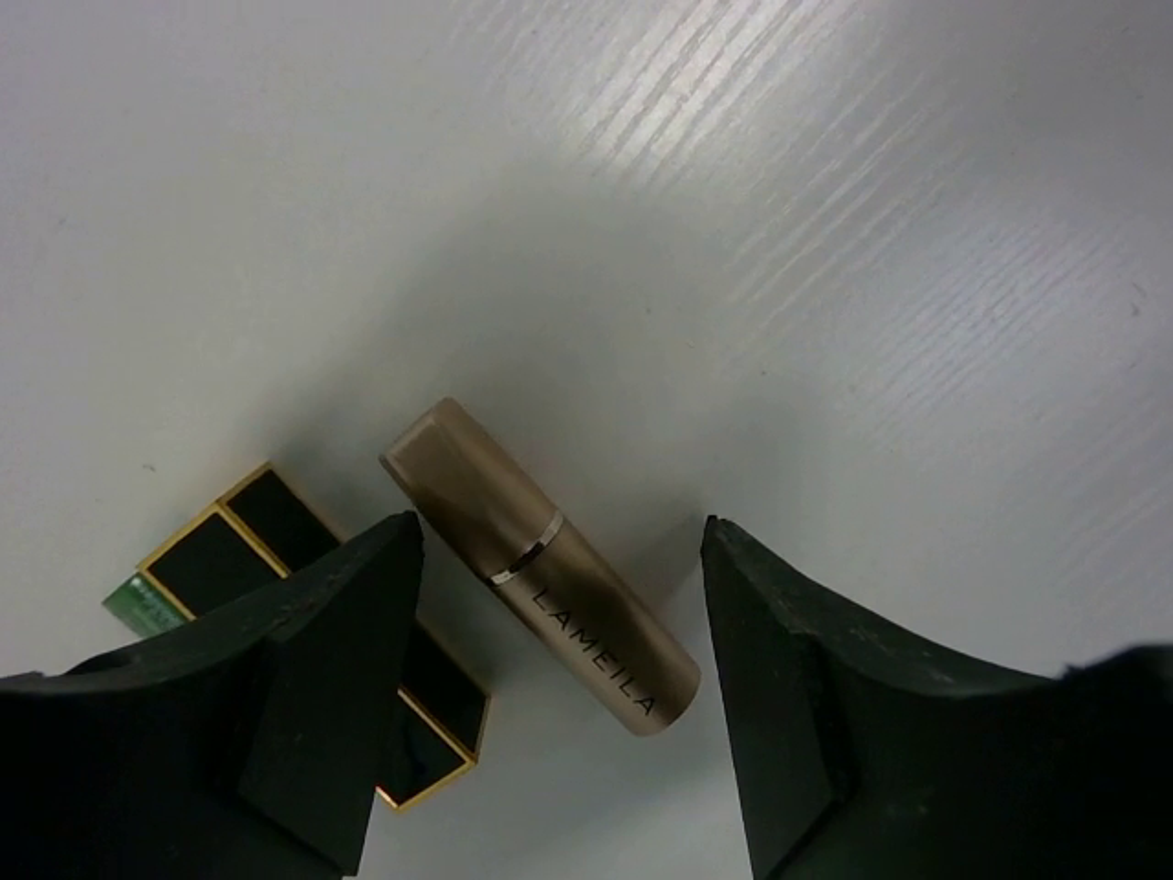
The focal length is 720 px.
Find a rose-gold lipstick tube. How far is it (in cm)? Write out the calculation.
Pixel: (541, 569)
Opposite edges: (411, 428), (678, 717)
Apparent span = √((678 - 411)² + (717 - 428)²) = 393 px
Actual span ≈ 8.1 cm
Distance from the camera = focal length · actual span / apparent span = 720 · 8.1 / 393 = 14.8 cm
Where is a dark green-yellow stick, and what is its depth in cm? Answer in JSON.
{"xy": [275, 550], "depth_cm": 13.7}
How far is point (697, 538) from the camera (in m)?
0.156
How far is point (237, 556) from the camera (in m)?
0.135
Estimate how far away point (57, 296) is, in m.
0.141
